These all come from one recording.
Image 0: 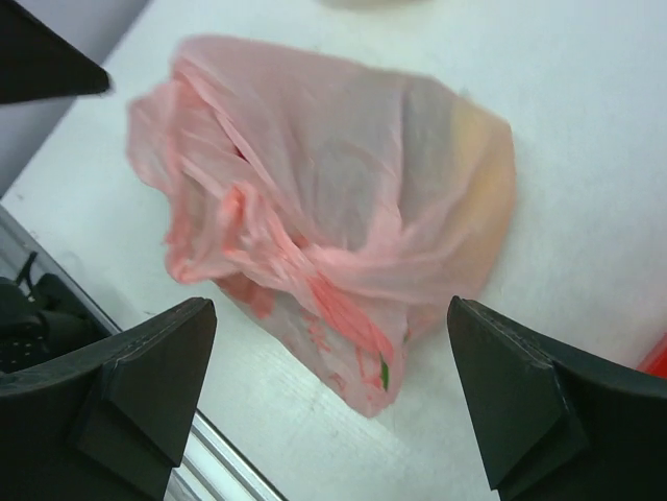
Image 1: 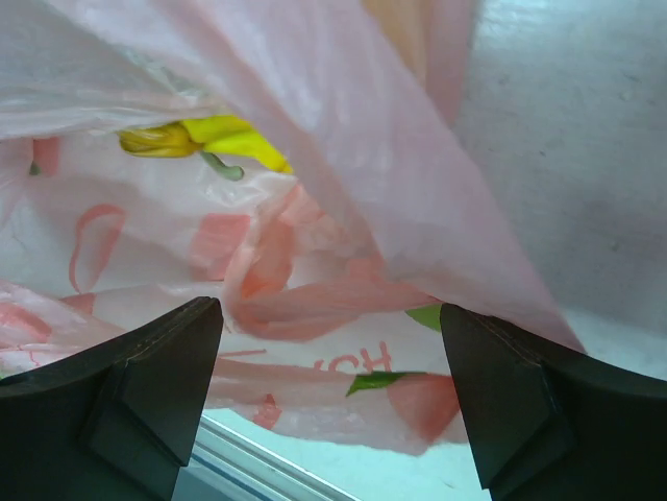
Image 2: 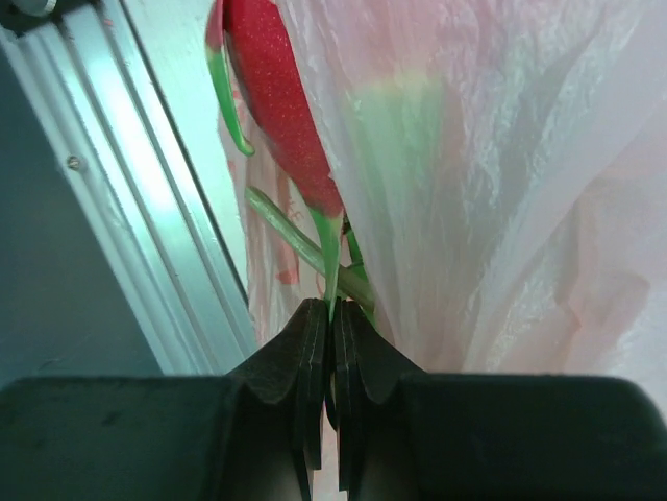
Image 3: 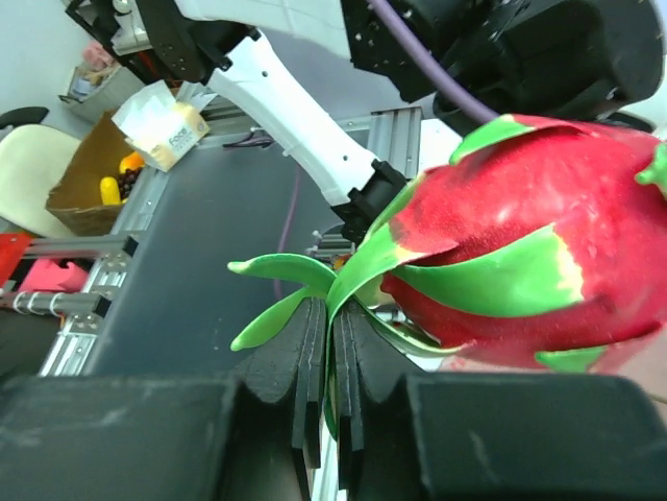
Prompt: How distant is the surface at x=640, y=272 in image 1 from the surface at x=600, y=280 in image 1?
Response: 13 millimetres.

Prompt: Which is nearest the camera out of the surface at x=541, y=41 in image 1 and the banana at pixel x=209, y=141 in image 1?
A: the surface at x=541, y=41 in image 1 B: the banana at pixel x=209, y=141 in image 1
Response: A

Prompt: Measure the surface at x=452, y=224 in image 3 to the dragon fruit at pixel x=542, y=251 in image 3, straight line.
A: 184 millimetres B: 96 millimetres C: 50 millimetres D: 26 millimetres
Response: D

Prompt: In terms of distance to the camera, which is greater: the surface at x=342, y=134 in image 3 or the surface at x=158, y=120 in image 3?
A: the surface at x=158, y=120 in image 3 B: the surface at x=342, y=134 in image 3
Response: A

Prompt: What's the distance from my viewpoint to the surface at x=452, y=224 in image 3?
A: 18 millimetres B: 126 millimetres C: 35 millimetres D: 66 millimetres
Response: B

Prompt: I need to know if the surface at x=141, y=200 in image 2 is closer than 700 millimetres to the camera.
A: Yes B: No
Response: A

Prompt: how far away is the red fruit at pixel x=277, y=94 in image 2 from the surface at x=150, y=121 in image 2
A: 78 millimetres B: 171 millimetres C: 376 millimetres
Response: B

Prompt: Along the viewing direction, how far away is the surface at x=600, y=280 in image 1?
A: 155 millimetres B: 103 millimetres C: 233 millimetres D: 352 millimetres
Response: A

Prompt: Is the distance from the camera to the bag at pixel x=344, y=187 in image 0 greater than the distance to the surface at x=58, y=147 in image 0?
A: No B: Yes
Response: A

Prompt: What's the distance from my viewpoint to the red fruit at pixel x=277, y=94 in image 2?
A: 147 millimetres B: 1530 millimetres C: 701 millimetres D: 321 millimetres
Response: A

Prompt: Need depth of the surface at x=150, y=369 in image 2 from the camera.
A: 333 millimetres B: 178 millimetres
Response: A

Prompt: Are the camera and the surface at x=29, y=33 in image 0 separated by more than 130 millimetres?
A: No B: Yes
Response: B

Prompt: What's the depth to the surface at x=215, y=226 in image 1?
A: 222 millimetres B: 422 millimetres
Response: A

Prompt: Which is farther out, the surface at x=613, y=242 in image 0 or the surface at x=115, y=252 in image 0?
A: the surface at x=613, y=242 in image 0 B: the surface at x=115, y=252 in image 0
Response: B

